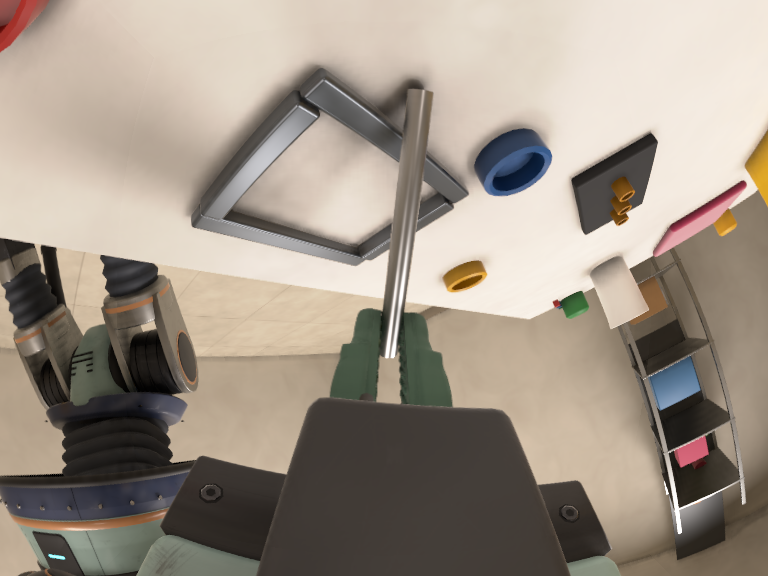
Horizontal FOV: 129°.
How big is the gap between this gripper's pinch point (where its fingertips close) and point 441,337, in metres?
3.380

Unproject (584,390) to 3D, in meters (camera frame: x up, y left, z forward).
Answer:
(-0.907, -1.774, 2.562)

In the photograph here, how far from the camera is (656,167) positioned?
23.7 centimetres

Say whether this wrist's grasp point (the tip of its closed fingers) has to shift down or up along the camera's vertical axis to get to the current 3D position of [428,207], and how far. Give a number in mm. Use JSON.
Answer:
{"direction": "up", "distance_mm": 65}

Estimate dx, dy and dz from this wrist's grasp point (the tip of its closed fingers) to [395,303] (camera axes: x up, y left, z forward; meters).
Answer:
(0.012, -0.002, -0.018)

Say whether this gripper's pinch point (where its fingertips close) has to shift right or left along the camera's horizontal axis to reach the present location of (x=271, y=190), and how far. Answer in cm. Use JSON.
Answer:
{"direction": "left", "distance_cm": 5.5}

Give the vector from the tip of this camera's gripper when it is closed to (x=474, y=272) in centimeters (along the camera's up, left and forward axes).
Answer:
(3.3, -8.2, 14.5)

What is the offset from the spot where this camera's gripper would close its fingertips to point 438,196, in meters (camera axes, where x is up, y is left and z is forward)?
(0.071, -0.028, 0.021)

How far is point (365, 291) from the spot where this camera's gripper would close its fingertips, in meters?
0.140

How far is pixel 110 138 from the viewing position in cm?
8.5

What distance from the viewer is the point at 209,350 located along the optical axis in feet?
8.697

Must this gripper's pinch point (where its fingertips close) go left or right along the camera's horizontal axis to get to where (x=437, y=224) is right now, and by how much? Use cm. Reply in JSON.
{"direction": "right", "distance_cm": 3.3}

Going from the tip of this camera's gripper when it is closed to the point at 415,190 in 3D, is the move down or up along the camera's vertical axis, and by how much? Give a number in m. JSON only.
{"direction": "up", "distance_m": 0.056}

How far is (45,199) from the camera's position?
0.088m

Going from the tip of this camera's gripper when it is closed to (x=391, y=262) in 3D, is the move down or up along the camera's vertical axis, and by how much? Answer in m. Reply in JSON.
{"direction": "up", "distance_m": 0.029}

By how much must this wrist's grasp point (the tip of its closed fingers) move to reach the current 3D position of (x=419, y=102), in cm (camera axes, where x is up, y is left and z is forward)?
(8.7, -1.0, -5.6)

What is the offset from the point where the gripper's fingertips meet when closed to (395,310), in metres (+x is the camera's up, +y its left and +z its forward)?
(0.009, -0.002, -0.016)

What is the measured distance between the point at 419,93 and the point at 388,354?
0.381ft
